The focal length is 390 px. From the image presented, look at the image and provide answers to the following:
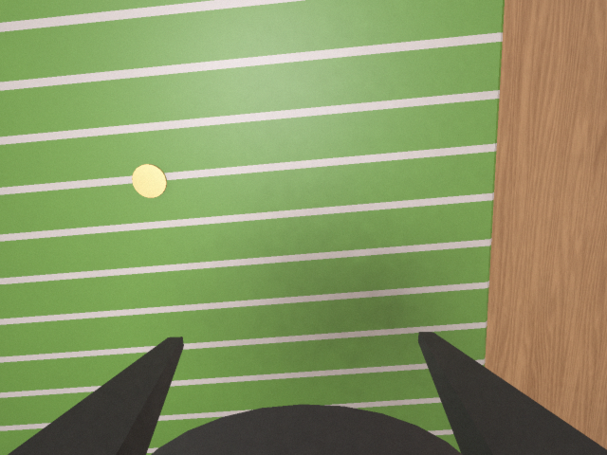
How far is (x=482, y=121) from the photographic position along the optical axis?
23.4 centimetres

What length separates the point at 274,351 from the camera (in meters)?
0.283

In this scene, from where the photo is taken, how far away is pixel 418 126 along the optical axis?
0.772 feet

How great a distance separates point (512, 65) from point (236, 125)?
0.838 meters

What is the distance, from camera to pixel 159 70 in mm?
228

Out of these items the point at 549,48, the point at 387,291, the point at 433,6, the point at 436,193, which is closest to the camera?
the point at 433,6

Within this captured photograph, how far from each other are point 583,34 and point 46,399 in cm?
109.1

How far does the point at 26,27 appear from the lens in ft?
0.727

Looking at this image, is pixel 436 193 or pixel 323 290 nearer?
pixel 436 193

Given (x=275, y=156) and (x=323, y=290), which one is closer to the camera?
(x=275, y=156)

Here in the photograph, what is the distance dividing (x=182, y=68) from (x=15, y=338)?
0.226 metres

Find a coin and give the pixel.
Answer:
(149, 180)

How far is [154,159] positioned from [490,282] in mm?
966

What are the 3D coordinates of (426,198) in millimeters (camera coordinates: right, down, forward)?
(77, -18, 248)

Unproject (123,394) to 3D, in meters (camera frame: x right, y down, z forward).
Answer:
(-0.052, 0.049, 0.114)

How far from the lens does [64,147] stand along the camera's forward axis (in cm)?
24.1

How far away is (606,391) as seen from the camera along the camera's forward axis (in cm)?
109.7

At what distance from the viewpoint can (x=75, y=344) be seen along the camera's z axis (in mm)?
283
